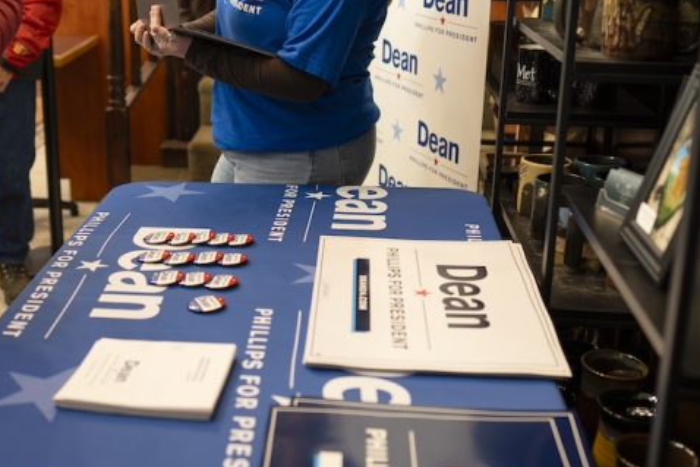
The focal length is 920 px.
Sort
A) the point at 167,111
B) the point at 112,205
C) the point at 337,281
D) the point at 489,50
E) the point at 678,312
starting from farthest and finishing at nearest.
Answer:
the point at 167,111, the point at 489,50, the point at 112,205, the point at 337,281, the point at 678,312

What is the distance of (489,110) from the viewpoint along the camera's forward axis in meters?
3.27

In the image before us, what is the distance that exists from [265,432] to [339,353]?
0.19 m

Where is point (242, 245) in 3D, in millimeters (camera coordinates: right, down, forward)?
(-180, 19, 1512)

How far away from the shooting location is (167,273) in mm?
1376

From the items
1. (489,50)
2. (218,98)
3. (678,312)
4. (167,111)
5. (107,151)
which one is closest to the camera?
(678,312)

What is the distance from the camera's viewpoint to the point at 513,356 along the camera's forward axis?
117 cm

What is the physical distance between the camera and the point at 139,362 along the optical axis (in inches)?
43.4

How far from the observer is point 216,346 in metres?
1.15

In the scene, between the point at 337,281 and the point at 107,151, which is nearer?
the point at 337,281

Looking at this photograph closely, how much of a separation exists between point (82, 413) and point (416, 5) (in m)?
2.25

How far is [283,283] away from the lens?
137cm

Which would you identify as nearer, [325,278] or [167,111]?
[325,278]

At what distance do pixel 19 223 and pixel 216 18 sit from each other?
150 cm

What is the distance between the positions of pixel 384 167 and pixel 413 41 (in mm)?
511

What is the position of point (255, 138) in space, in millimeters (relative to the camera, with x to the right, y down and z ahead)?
(-209, -210, 2003)

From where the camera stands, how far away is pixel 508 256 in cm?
148

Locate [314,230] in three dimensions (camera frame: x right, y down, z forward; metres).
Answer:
(-0.07, -0.01, 1.61)

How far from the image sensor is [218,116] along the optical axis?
206cm

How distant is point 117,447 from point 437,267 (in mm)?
632

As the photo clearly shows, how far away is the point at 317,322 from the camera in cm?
123

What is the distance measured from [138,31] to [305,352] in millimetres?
1067

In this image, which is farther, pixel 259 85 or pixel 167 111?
pixel 167 111
